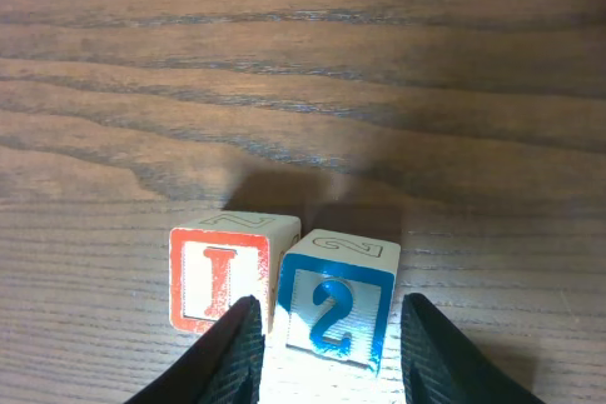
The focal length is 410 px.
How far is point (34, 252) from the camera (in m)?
0.162
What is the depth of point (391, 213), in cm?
12.9
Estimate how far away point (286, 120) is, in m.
0.134
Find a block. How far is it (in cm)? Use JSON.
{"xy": [228, 247], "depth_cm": 11.0}
